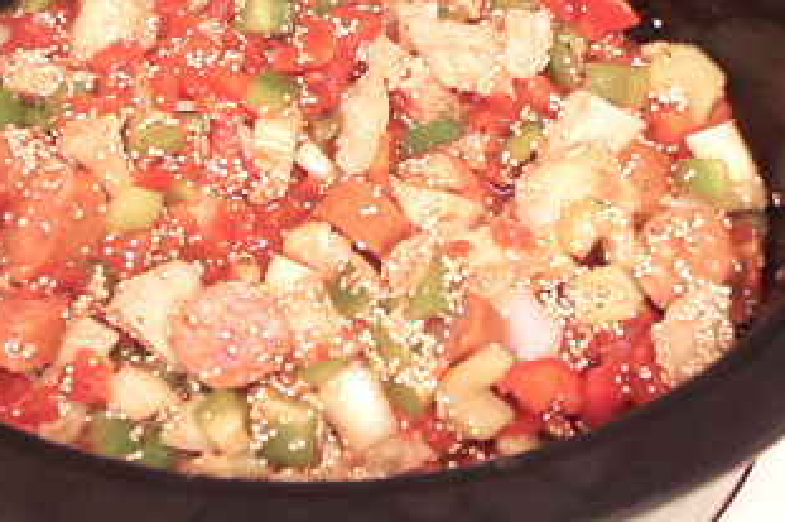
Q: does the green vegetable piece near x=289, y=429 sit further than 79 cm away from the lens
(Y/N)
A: N
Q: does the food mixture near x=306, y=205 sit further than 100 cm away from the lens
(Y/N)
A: N
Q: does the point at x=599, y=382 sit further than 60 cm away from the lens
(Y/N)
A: N
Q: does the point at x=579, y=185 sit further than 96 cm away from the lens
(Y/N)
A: N
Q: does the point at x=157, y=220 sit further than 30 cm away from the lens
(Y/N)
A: Y
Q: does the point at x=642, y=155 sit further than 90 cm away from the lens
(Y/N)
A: N
